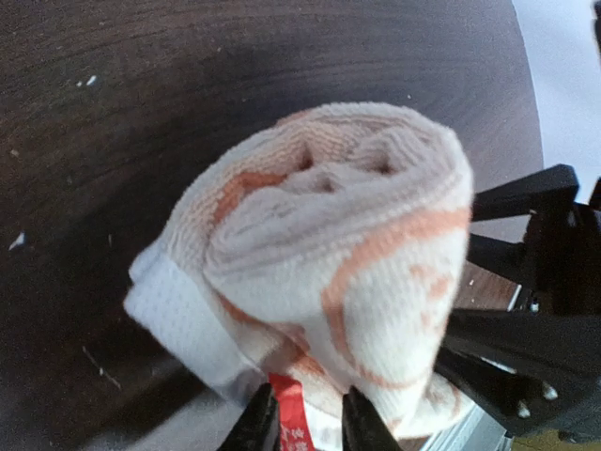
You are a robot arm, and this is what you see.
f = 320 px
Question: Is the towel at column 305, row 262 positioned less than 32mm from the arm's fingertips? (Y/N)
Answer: N

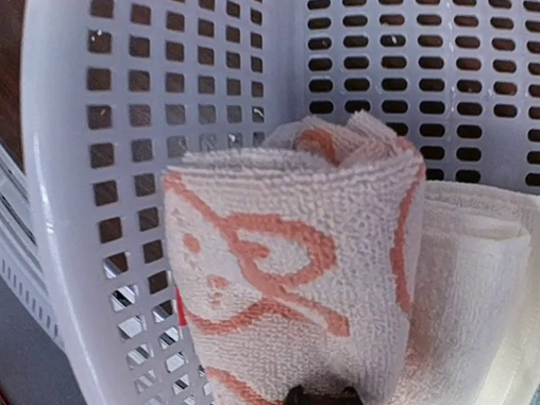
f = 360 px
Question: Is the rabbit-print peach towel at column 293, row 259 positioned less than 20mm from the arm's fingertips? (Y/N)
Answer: N

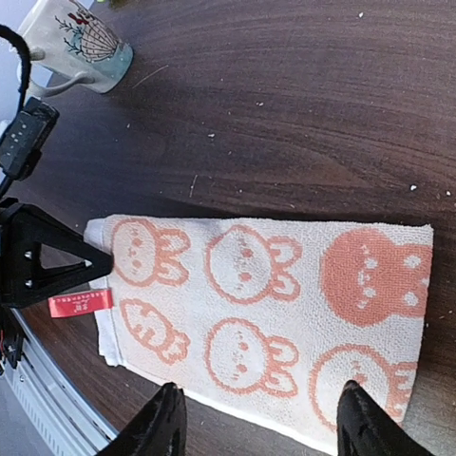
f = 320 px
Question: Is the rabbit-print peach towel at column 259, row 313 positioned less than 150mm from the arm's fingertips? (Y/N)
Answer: Y

